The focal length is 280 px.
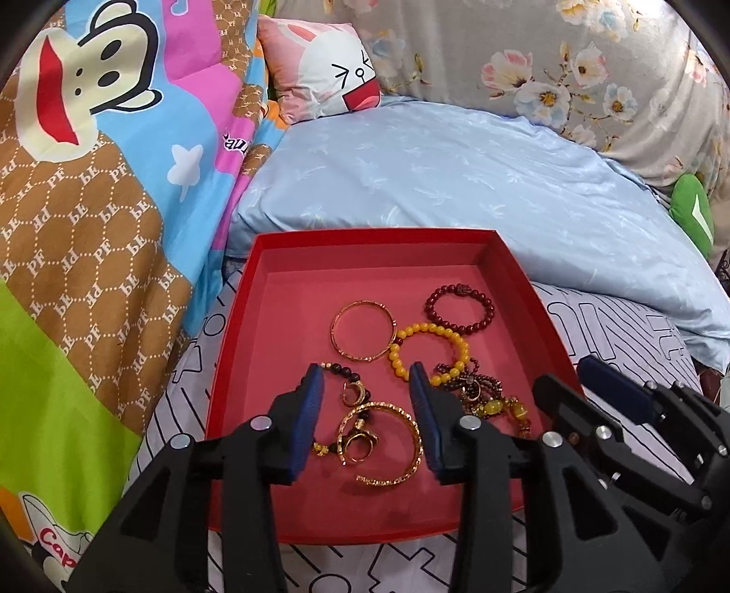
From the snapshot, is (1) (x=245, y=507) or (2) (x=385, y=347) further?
(2) (x=385, y=347)

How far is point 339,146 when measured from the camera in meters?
0.45

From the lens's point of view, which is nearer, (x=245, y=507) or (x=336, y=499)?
(x=245, y=507)

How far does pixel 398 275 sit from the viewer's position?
0.28 m

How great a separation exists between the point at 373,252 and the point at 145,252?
0.688 ft

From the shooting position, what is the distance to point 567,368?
6.27 inches

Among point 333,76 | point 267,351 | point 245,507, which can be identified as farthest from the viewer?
point 333,76

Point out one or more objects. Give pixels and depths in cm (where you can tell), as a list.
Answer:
- yellow bead bracelet (429, 349)
- floral cover (570, 69)
- shallow red box (237, 347): 19.0 cm
- tangled amber bead bracelet (493, 402)
- cartoon monkey quilt (91, 183)
- pink rabbit cushion (329, 69): 53.1 cm

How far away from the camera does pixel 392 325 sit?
0.787 ft

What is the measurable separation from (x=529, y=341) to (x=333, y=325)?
17.0 centimetres

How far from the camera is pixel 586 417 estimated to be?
0.261 feet

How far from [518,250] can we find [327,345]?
22.4cm

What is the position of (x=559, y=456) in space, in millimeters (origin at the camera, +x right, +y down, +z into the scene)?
(54, 44, 55)

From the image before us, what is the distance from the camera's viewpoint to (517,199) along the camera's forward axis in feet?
1.15

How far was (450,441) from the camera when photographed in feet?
0.24

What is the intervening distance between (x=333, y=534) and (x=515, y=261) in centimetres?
26.1

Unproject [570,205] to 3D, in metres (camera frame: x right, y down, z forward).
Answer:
(0.351, -0.156, 0.364)

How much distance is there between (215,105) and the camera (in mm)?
255
